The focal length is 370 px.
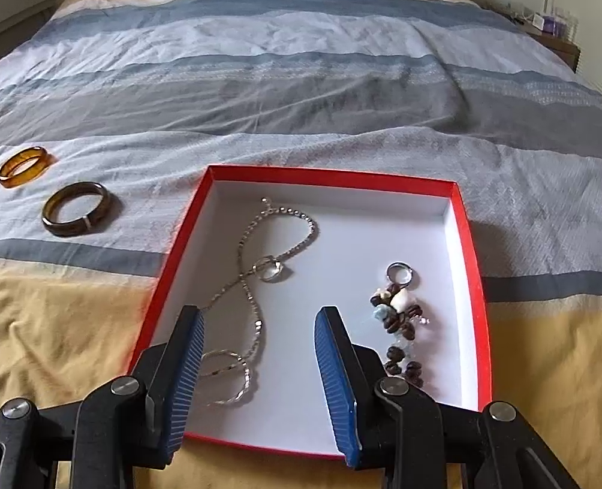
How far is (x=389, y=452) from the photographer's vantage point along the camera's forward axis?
6.8 cm

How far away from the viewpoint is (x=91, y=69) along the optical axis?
59.0 cm

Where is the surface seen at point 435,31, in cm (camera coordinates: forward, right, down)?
(68.4, 31.2, -46.2)

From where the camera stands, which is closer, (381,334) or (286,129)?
(381,334)

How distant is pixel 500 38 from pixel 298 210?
0.759 metres

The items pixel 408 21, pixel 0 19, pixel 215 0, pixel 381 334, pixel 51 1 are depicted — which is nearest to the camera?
pixel 381 334

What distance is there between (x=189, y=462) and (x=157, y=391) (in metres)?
0.143

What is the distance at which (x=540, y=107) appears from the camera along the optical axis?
443 millimetres

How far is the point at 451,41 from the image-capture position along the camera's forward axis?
63.6 centimetres

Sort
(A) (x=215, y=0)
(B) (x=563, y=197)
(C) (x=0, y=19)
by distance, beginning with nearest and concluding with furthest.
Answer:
(B) (x=563, y=197)
(A) (x=215, y=0)
(C) (x=0, y=19)

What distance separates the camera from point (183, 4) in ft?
3.064

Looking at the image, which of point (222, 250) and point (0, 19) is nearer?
point (222, 250)

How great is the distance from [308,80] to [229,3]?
0.649 meters

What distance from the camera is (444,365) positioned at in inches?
8.63

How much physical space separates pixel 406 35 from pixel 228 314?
2.168 ft

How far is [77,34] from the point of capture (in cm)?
85.2

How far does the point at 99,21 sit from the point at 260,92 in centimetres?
91.7

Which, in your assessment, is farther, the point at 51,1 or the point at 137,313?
the point at 51,1

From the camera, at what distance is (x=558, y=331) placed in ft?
0.732

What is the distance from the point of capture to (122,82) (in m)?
0.519

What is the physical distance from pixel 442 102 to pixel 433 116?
46 mm

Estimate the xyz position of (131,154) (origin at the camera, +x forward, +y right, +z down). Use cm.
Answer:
(37.3, -18.8, -9.9)

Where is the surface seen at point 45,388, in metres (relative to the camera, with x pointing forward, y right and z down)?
(0.191, -0.167, 0.101)
